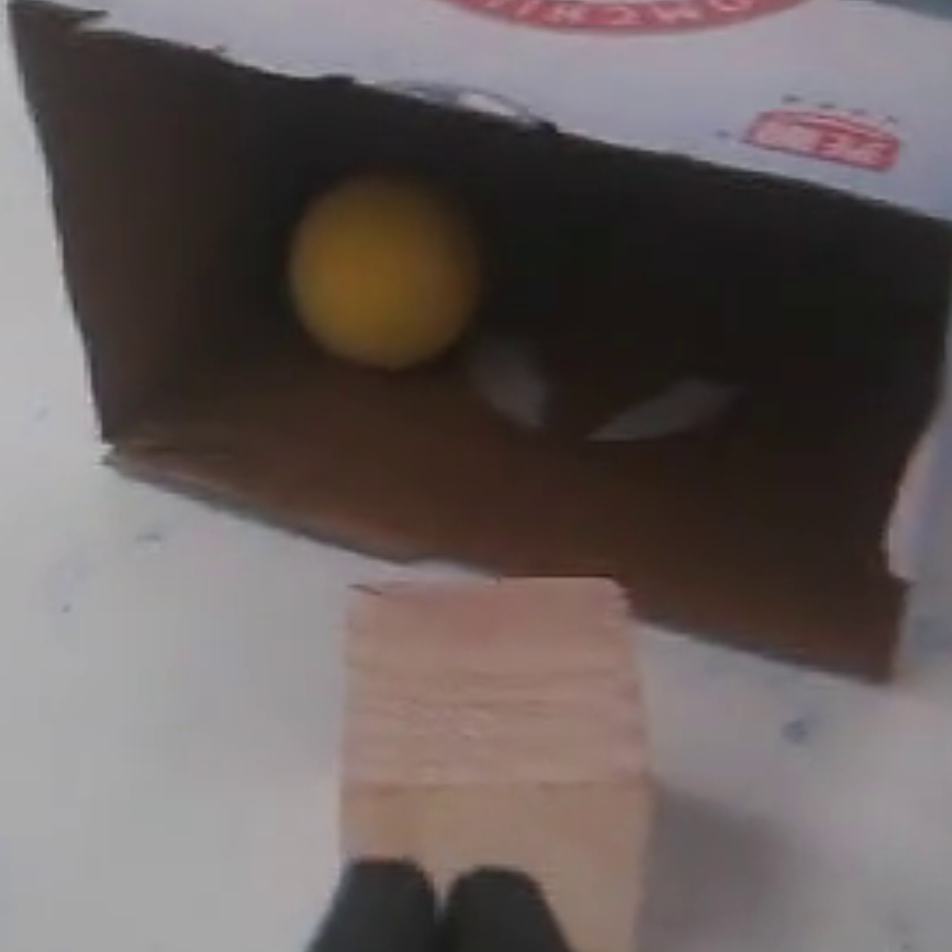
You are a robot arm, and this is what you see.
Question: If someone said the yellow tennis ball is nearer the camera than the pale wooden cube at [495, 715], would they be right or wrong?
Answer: wrong

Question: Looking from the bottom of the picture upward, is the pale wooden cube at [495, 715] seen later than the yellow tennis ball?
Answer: no

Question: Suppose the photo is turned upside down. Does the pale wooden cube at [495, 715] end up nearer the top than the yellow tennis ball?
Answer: yes

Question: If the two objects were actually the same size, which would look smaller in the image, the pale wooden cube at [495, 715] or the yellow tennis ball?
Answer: the yellow tennis ball

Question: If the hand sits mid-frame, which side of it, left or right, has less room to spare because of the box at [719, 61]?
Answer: right

